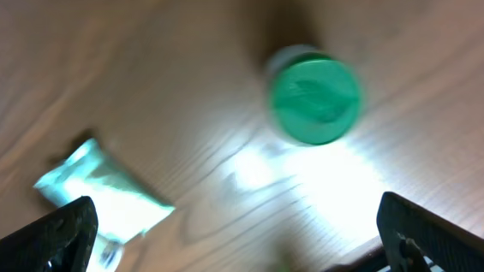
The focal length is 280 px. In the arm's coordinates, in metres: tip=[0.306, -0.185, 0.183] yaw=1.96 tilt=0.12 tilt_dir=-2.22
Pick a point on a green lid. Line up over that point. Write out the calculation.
Green lid: at (315, 96)
Where the gripper would land: (244, 88)
Error right in the picture ≈ 0.050 m
Error up in the picture ≈ 0.016 m, ignoring height (the point only appears below the landing spot because of the viewpoint)
Picture right, in the arm's axes = (cos(yaw), sin(yaw)) = (cos(1.96), sin(1.96)) = (-0.379, 0.925)
Picture up, in the arm's axes = (-sin(yaw), cos(yaw)) = (-0.925, -0.379)
Move = error right * picture right + error up * picture up = 0.050 * (-0.379, 0.925) + 0.016 * (-0.925, -0.379) = (-0.034, 0.040) m
Target = tip + move = (0.306, -0.185) + (-0.034, 0.040) = (0.272, -0.145) m
Distance to move = sqrt((-0.034)^2 + 0.040^2) = 0.052 m
Lined up before the move (within 0.02 m)? 0.052 >= 0.02, so no
